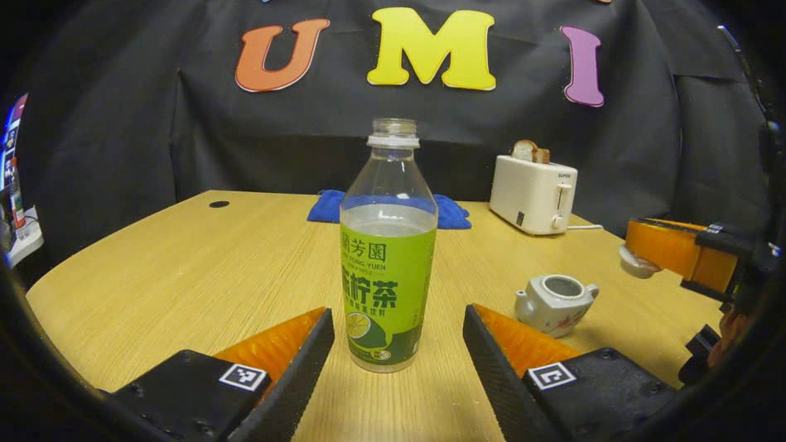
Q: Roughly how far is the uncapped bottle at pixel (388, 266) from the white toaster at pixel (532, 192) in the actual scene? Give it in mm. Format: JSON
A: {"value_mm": 407}
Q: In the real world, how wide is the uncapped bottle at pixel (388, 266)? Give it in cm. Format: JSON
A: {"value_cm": 5.1}
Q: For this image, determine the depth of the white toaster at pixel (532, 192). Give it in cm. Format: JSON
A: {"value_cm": 44.2}
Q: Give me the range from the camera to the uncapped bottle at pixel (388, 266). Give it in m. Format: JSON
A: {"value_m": 0.133}
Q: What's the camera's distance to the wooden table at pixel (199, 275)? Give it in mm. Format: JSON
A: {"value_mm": 248}
